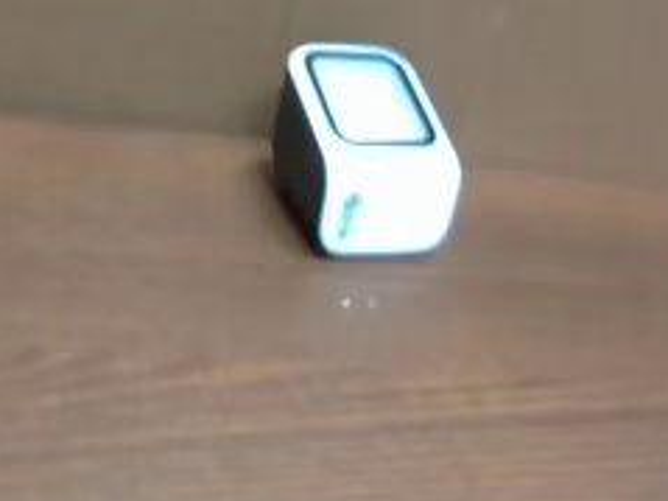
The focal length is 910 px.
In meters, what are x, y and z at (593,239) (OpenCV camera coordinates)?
(0.173, -0.006, 0.666)

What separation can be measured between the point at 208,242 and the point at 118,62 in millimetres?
168

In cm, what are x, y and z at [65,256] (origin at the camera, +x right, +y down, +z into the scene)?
(-15.0, 0.3, 49.1)

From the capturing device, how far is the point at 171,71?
637 mm

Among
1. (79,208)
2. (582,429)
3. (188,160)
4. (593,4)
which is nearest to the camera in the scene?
(582,429)

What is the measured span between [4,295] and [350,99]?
24.1 centimetres

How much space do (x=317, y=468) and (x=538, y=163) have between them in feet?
1.339

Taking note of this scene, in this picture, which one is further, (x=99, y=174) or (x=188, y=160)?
(x=188, y=160)

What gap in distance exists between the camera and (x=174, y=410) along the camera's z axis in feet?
1.359

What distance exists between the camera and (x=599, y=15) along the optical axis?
2.254 ft

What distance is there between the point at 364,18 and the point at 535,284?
0.214 metres

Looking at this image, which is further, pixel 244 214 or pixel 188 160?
pixel 188 160

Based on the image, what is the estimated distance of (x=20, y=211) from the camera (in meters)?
0.517

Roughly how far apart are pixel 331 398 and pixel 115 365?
107mm

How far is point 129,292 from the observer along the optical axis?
0.480 m

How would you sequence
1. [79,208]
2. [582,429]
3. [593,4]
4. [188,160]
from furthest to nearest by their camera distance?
[593,4], [188,160], [79,208], [582,429]

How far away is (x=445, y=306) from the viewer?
54.8 cm

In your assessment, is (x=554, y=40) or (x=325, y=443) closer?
(x=325, y=443)

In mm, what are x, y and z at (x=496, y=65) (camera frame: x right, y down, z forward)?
(111, -130, 691)

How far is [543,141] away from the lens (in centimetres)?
73.6

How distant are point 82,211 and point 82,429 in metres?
0.184

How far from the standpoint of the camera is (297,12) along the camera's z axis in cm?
63.5

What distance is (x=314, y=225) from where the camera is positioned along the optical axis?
0.551 metres
